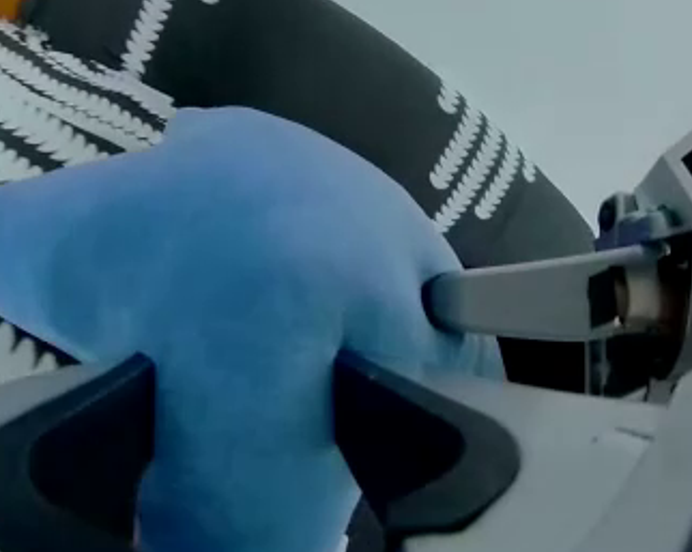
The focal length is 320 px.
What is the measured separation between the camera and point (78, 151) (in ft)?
0.721

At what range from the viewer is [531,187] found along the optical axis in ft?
1.970

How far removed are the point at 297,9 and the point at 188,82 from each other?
20.8cm

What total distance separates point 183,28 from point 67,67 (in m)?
0.191

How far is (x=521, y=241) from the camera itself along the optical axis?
0.686 meters

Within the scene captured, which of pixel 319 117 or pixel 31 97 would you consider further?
pixel 319 117

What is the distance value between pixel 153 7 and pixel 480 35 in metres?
0.589

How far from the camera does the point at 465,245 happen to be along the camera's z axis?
67.4 cm

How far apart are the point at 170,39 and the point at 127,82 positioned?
0.320 ft

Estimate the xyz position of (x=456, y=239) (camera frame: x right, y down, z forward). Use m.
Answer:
(0.219, -0.067, 0.660)

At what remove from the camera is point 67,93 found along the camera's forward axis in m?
0.251

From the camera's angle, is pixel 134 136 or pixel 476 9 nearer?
pixel 134 136

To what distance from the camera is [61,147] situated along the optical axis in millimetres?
208

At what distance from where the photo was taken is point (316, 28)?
0.402 meters

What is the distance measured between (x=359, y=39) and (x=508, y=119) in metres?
0.383

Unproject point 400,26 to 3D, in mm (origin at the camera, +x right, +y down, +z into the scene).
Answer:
(125, -430, 489)

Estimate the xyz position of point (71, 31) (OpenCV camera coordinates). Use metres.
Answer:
(-0.410, -0.375, 0.288)

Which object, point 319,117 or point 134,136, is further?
point 319,117

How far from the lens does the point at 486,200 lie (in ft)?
2.002

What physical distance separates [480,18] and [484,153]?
26.3 cm

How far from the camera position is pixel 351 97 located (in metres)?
0.465
